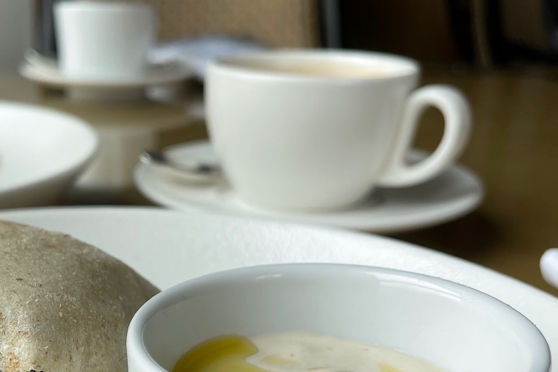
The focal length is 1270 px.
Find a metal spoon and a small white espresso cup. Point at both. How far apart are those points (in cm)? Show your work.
Metal spoon: pixel (182, 169), depth ≈ 49.5 cm
Small white espresso cup: pixel (326, 125), depth ≈ 45.3 cm
Offset across the image ≈ 5.0 cm
Depth offset = 49.5 - 45.3 = 4.2 cm
Total distance = √(offset across the image² + depth offset²) = √(5.0² + 4.2²) = 6.5 cm
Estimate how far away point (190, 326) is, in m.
0.313
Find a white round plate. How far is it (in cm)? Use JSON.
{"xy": [364, 218], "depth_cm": 45.9}
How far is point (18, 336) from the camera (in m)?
0.311
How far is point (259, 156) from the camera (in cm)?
46.3
